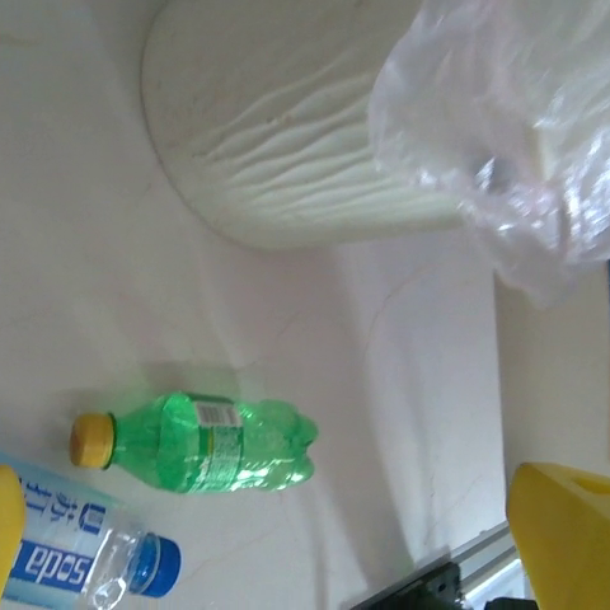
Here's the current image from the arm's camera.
To crop the blue-labelled bottle near (59, 553) out of this picture while leaving the green bottle near (211, 442) in, which edge, right or left, should the crop come from? Format: JSON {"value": "left"}
As a diptych made by cutting this image in two, which panel omits the green bottle near (211, 442), left or right? Format: JSON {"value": "right"}
If the robot shifts sideways to the camera's right, does it go toward or away from the blue-labelled bottle near (59, 553)? Format: JSON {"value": "away from"}
In a NumPy image array indexed as img[row, col] with row 0 at the top, is the row index of the blue-labelled bottle near (59, 553) smaller than that of the green bottle near (211, 442)? Format: JSON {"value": "no"}
